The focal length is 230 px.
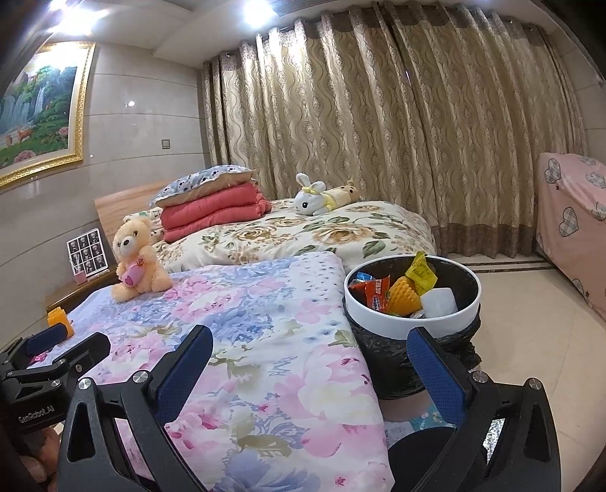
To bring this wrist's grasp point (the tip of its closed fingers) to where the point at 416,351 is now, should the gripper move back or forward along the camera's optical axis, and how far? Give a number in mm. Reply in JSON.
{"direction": "back", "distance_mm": 35}

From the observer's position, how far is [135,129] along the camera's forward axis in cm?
119.0

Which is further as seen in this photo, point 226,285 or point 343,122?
point 343,122

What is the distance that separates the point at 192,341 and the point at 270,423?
0.431 feet

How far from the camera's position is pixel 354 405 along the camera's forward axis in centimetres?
17.2

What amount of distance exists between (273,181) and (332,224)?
4.256 ft

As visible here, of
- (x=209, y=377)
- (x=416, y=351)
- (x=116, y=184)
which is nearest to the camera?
(x=416, y=351)

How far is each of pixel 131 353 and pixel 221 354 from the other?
173 mm

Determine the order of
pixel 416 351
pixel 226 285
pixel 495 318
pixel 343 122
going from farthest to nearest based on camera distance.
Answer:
pixel 343 122
pixel 495 318
pixel 226 285
pixel 416 351

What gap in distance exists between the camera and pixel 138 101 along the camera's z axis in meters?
1.143

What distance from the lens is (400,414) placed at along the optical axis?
0.315m

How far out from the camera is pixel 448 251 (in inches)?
60.75

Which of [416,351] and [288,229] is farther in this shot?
[288,229]

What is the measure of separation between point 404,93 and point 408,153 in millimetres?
455

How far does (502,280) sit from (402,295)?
132.9 cm

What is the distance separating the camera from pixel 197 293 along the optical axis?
1.544 ft

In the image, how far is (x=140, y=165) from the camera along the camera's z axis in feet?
4.274

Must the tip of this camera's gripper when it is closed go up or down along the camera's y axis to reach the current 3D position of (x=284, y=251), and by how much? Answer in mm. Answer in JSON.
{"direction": "up", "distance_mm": 63}

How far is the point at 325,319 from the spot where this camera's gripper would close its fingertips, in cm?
18.7

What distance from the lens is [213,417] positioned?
17.1cm

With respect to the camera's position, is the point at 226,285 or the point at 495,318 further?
the point at 495,318

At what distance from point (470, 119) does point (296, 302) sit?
1783 millimetres

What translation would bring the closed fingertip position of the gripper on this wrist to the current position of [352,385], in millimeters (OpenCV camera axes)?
(41, 81, 64)

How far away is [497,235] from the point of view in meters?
1.298

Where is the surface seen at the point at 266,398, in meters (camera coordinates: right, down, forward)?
(-0.041, 0.134, 0.194)

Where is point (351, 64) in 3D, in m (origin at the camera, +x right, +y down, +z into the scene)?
(0.329, -1.479, 1.274)

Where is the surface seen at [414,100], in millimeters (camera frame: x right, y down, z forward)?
(744, -1125, 1224)
